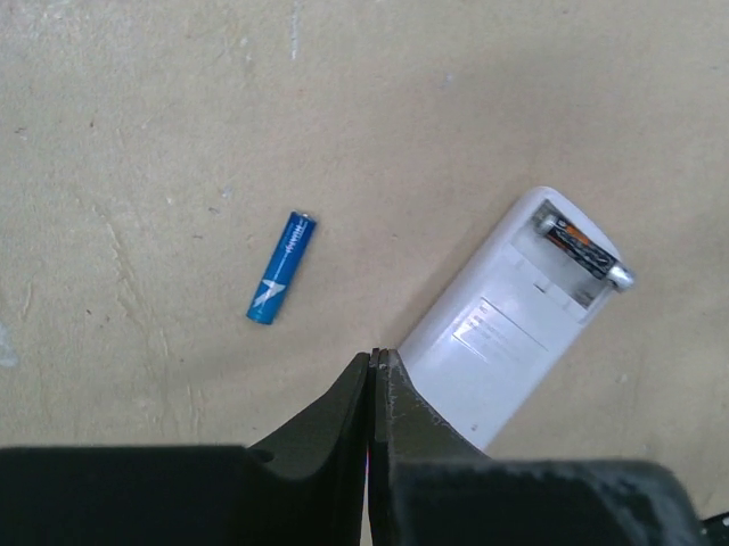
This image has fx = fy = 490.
distance the surface at (156, 104) to the surface at (468, 476):
17 centimetres.
the surface at (346, 441) or the slim blue battery located at (281, 267) in front:
The surface at (346, 441).
farther from camera (the surface at (468, 476) vs the surface at (686, 228)):
The surface at (686, 228).
